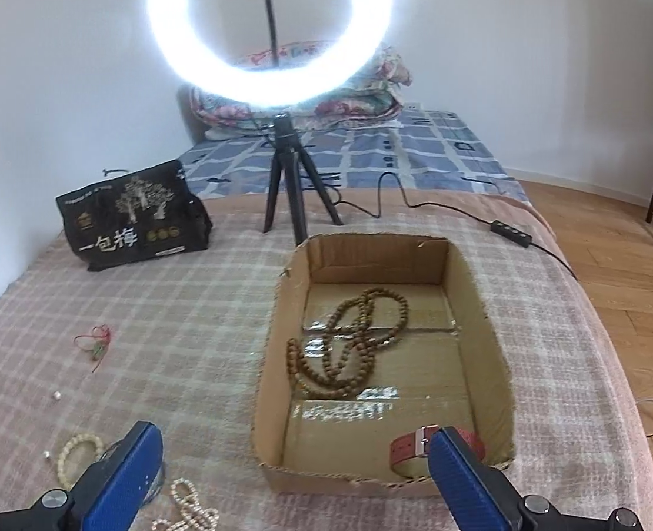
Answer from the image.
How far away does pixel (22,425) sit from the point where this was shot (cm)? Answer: 26.4 cm
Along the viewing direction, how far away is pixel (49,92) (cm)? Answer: 58.4 cm
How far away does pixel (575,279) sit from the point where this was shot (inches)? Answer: 16.7 in
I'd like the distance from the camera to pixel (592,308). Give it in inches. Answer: 14.9 in
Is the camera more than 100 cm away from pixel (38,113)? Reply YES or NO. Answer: NO
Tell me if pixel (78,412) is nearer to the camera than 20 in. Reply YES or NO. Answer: YES
